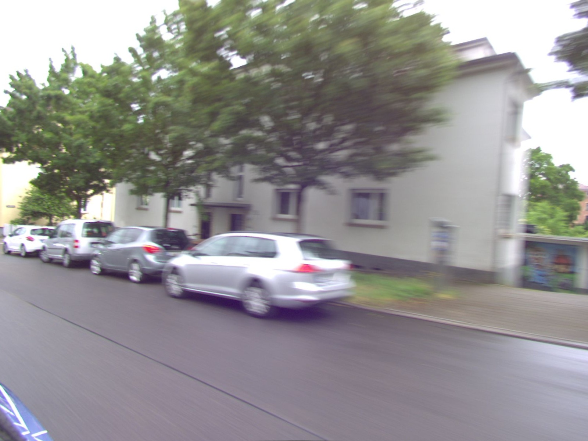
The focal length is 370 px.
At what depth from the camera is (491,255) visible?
9.95 meters

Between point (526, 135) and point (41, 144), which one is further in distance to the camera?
point (41, 144)

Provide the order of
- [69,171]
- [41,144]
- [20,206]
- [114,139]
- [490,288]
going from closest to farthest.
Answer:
[490,288] < [114,139] < [69,171] < [41,144] < [20,206]

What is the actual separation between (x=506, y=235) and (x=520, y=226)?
238cm

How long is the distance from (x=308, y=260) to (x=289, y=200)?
9899 mm

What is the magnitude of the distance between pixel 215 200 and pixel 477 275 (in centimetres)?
1233

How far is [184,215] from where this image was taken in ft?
65.8

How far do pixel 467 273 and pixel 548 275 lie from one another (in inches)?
326

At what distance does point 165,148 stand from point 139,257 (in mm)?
6108

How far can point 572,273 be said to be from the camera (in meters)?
15.4

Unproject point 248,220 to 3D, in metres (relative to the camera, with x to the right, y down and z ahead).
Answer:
(-2.06, -0.02, 16.57)

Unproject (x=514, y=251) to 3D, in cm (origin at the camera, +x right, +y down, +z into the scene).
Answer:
(698, 94, 1151)

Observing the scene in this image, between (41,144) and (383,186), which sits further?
(41,144)

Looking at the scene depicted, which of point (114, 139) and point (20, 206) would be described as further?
point (20, 206)

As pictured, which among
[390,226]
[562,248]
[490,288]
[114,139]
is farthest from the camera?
[562,248]

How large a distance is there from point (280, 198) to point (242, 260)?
9.41m

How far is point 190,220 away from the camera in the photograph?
772 inches

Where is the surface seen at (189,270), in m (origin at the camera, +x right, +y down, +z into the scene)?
(-2.14, 1.00, 7.59)

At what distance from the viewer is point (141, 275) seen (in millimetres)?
10058

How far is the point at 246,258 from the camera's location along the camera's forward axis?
666 cm

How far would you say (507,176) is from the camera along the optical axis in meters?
9.89

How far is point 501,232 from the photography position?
9948 millimetres

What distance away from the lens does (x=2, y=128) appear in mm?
18471
